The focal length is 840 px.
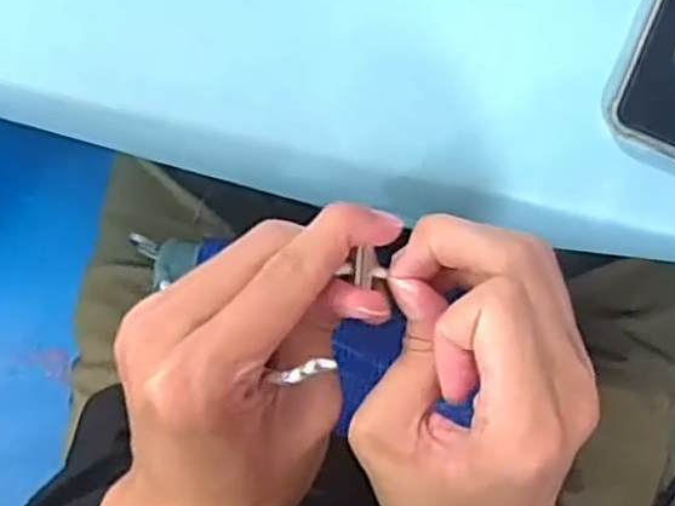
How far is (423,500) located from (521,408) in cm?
5.7

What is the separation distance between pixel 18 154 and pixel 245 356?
1039mm

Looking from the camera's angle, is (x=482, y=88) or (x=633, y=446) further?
(x=633, y=446)

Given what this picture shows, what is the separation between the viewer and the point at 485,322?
0.242 m

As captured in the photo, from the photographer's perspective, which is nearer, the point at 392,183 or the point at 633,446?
the point at 392,183

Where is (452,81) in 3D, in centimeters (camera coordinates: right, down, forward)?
(5.5, -8.2, 39.3)

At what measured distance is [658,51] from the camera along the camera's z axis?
1.207ft

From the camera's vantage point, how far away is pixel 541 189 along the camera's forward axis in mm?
388

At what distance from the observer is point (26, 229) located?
1221 mm

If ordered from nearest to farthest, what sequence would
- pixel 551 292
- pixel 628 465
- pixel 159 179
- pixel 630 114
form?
pixel 551 292 < pixel 630 114 < pixel 628 465 < pixel 159 179

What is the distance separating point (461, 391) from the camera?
257 millimetres

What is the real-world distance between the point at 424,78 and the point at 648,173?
0.380 ft

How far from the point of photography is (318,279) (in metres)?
0.271

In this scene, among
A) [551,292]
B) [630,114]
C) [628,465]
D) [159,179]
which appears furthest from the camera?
[159,179]

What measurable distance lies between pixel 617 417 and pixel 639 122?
7.36 inches

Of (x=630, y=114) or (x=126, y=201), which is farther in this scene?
(x=126, y=201)

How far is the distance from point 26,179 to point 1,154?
0.144ft

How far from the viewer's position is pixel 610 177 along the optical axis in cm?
38.1

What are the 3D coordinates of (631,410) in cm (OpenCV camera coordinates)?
(17.4, 9.4, 47.4)

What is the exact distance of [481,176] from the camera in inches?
15.43

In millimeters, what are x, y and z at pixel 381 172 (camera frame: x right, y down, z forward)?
(22, -38, 399)

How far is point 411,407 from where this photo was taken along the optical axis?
284mm

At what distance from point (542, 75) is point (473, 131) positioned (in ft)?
0.138
